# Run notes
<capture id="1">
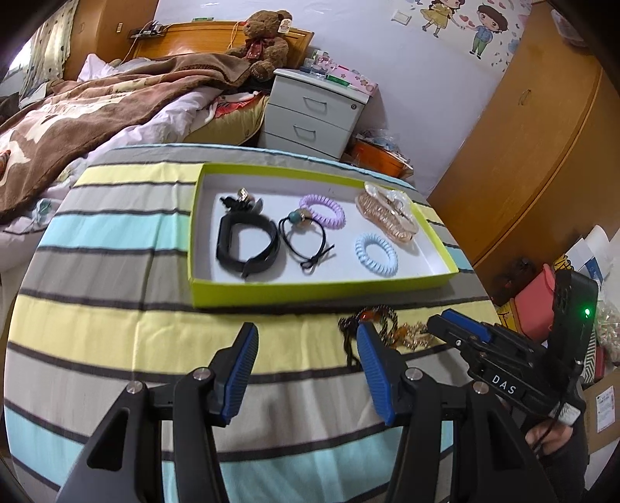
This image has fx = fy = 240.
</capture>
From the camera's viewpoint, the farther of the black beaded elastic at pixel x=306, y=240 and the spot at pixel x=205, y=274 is the black beaded elastic at pixel x=306, y=240.
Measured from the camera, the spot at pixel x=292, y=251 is 0.210 m away.
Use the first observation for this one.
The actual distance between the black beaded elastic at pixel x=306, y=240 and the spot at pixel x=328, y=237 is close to 0.028 m.
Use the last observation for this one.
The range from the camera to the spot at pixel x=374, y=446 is 0.131 m.
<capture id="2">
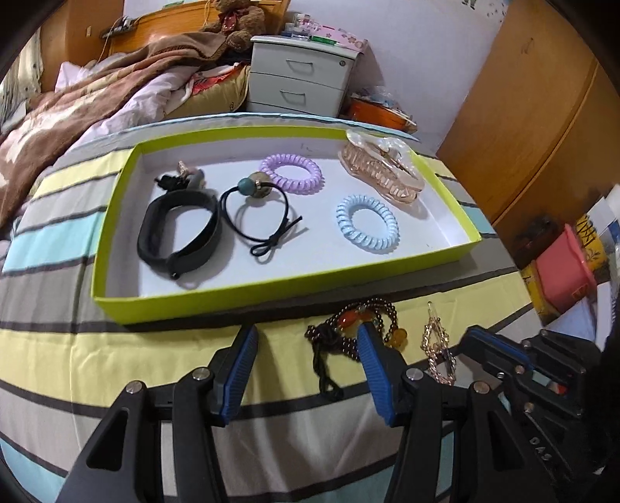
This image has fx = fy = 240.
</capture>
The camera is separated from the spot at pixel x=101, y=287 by 0.090 m.
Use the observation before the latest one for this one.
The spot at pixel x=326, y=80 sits 0.820 m from the camera.
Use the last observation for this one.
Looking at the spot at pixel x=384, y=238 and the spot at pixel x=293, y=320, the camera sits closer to the spot at pixel x=293, y=320.
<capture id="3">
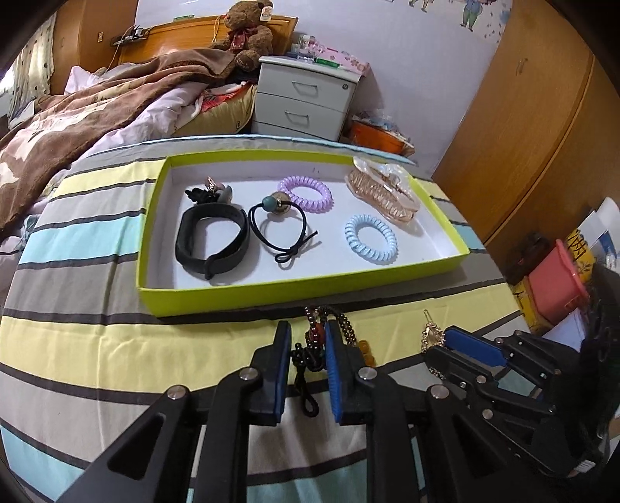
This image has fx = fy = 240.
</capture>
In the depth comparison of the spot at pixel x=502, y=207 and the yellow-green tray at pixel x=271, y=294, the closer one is the yellow-green tray at pixel x=271, y=294.
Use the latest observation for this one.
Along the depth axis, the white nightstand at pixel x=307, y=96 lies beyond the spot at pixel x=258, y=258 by 0.594 m.
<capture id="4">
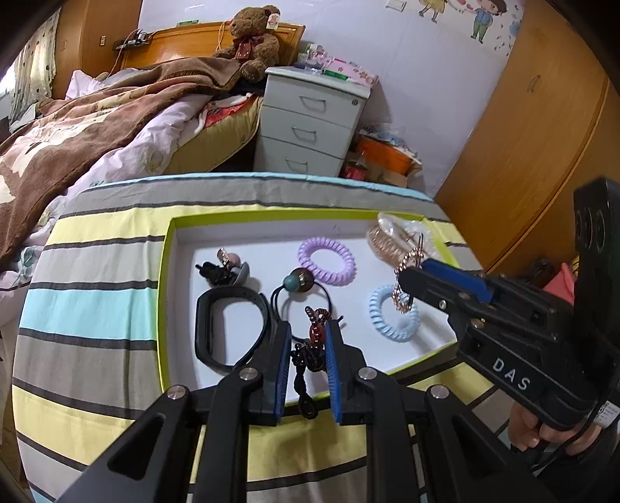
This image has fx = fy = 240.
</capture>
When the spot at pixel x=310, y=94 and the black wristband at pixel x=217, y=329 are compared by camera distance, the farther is the spot at pixel x=310, y=94.
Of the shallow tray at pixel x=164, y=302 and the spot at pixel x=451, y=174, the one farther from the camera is the spot at pixel x=451, y=174.
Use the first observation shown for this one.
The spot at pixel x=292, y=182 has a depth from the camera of 0.266 m.
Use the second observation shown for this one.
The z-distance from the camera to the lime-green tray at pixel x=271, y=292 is 0.118 m.
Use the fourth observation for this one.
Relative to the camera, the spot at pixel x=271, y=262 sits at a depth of 0.205 m.
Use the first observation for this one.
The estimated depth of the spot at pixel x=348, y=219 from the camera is 0.280 m.
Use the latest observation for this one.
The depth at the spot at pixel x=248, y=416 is 0.063 m.
